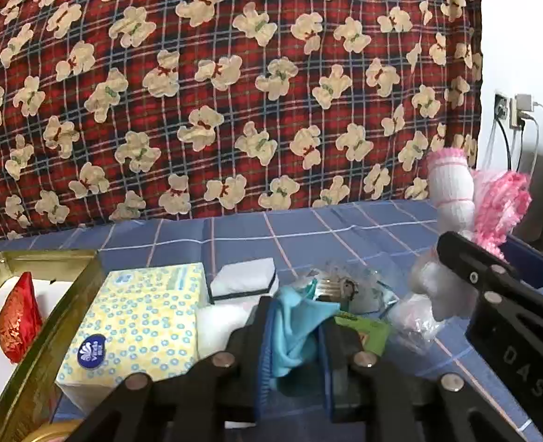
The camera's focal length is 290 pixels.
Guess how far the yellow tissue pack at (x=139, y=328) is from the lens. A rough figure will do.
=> Around 6 inches
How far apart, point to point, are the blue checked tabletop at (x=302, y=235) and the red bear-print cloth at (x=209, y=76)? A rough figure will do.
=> Around 11 inches
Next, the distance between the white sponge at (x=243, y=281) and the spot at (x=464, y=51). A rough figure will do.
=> Around 26 inches
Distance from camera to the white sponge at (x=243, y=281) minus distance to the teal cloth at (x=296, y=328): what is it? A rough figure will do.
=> Around 6 inches
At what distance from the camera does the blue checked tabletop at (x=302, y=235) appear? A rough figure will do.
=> Around 17 inches
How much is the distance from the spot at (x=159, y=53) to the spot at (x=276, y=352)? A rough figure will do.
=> Around 17 inches
